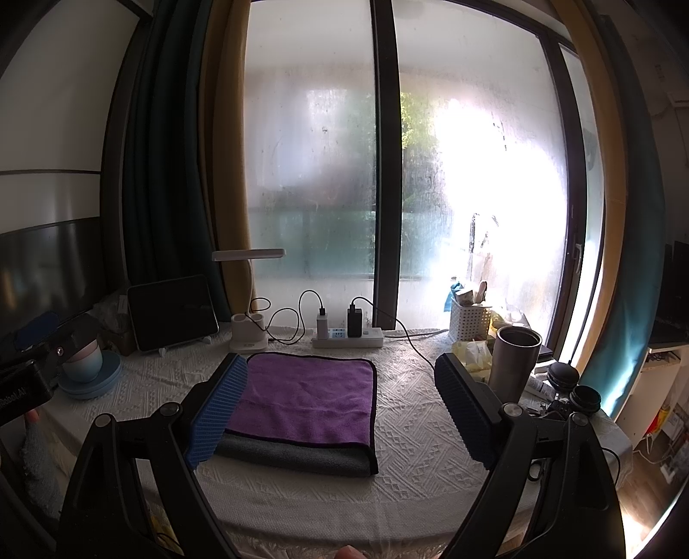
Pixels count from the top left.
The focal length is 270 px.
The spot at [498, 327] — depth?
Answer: Somewhere near 0.595 meters.
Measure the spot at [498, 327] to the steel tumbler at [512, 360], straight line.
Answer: Looks like 0.271 meters.
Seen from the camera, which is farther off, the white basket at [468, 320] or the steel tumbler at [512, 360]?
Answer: I think the white basket.
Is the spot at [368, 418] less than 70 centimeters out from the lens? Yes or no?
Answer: Yes.
